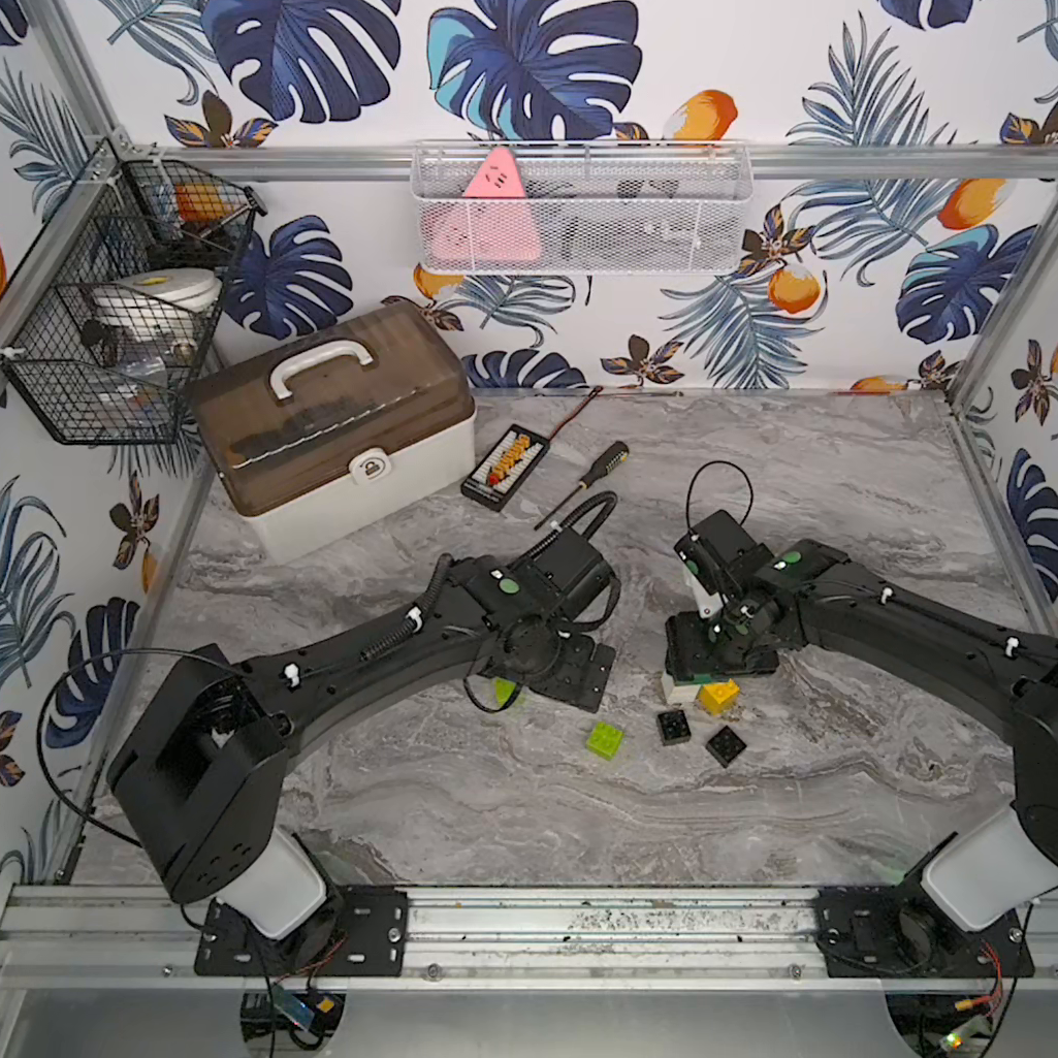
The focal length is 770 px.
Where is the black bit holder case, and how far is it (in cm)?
(505, 468), 111.3 cm
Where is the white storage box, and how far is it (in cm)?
(339, 429), 90.4 cm
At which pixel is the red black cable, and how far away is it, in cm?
(594, 392), 123.6 cm
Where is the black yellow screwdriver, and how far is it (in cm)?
(618, 452), 112.5 cm
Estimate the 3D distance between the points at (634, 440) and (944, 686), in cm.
69.2
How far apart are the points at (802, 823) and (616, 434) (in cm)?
58.9
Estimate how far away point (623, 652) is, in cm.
95.5
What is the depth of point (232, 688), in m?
0.469
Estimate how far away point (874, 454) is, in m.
1.156
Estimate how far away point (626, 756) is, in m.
0.875
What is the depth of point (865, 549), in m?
1.052
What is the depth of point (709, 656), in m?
0.786
